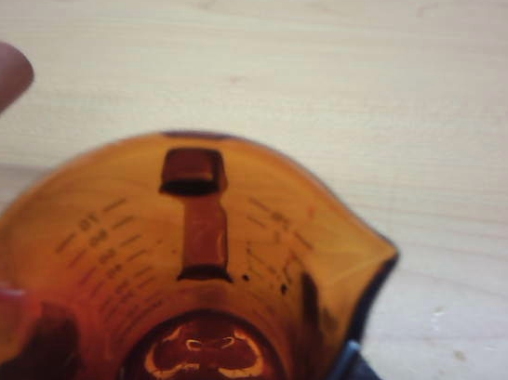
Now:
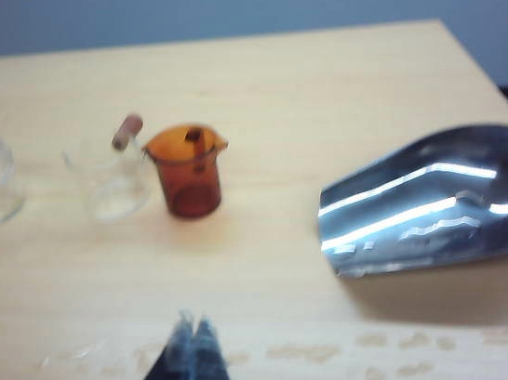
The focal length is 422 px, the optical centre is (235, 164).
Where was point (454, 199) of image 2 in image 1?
out of view
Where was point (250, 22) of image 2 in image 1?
out of view
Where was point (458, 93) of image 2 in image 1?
out of view
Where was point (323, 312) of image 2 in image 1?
out of view
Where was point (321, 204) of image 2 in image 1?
out of view
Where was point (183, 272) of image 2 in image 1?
out of view
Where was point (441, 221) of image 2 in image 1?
out of view
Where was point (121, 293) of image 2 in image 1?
out of view
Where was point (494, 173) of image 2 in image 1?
out of view
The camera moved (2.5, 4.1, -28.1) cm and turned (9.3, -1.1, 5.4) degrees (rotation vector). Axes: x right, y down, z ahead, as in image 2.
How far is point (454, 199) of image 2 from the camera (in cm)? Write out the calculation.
Same point in image 1: out of view, so can't triangulate
Depth ≈ 30.9 cm
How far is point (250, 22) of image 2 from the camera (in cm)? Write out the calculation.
Same point in image 1: out of view, so can't triangulate
Depth ≈ 68.2 cm
